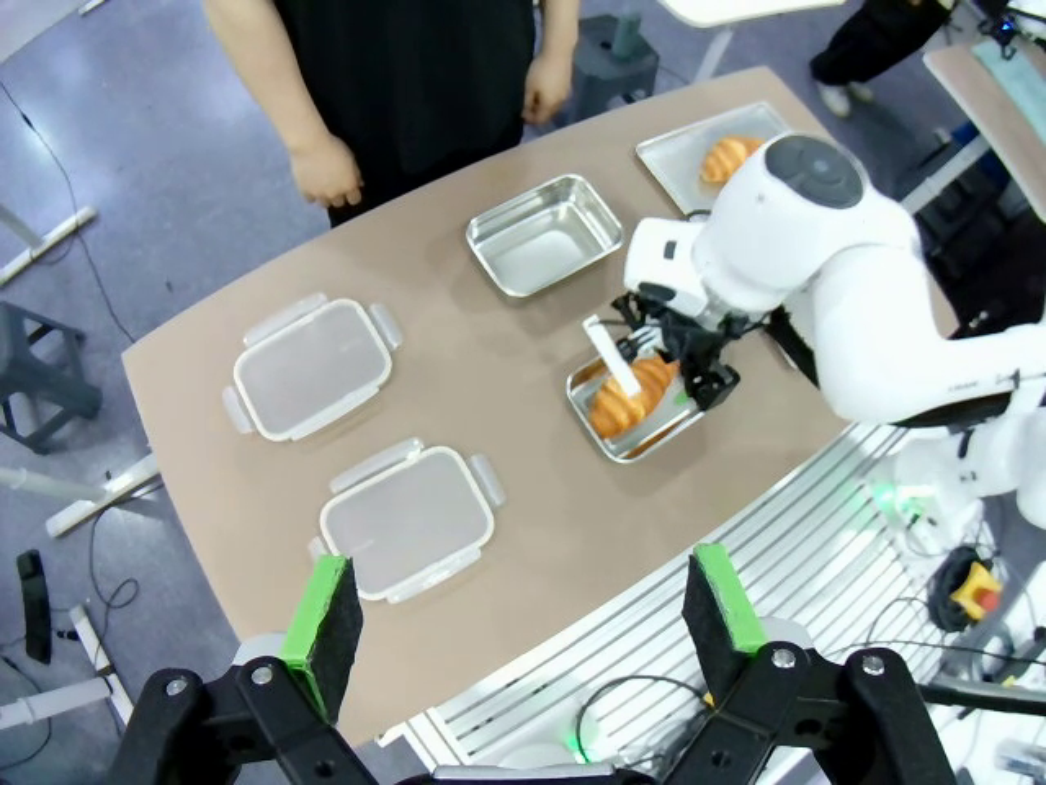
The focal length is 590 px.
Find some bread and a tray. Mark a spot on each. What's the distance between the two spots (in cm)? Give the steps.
Bread: at (615, 412), depth ~ 69.2 cm
Tray: at (558, 228), depth ~ 79.4 cm
Gap in the image plane ~ 25.9 cm
Depth gap = 79.4 - 69.2 = 10.2 cm
Distance = sqrt(gap in the image plane**2 + depth gap**2) = sqrt(25.9**2 + 10.2**2) = 27.8 cm
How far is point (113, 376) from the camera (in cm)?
155.7
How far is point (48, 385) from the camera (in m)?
1.269
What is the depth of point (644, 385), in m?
0.698
